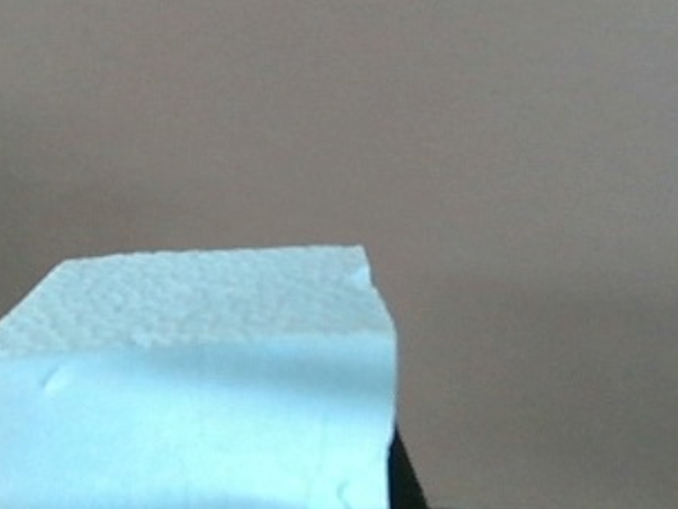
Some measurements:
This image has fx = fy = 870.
Query: Guess how far the blue block located at 181,461 is from the lens.
Result: About 116 millimeters.
Query: quick q: the surface at 598,445 under 1000 millimeters from the cam? Answer yes or no.
Result: yes
Query: What's the distance from my viewpoint to the surface at 94,295?
Result: The camera is 134 millimeters from the surface at 94,295.
Query: Out of the surface at 128,429 and the surface at 509,340, which is closer in?
Result: The surface at 128,429 is closest.
Query: what is distance between the blue block located at 181,461 and the surface at 551,193
Result: Straight line: 334 millimeters.
Query: What depth would a depth sensor at the camera report for the surface at 63,311?
Result: That's 127 millimeters.
